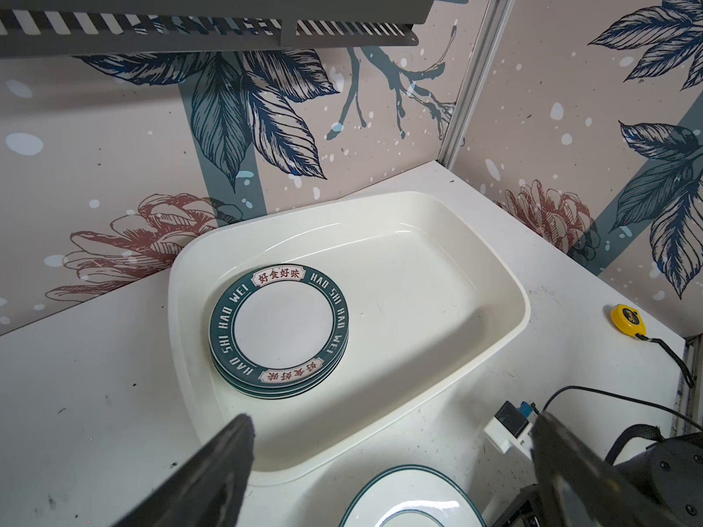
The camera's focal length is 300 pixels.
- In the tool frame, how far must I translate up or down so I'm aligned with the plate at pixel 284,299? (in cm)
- Down by 16.6 centimeters.
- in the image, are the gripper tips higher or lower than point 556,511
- Higher.
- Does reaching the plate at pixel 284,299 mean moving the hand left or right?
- Left.
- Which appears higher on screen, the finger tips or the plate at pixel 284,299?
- The plate at pixel 284,299.
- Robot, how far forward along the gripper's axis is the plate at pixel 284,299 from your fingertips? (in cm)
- ~31.4 centimeters.
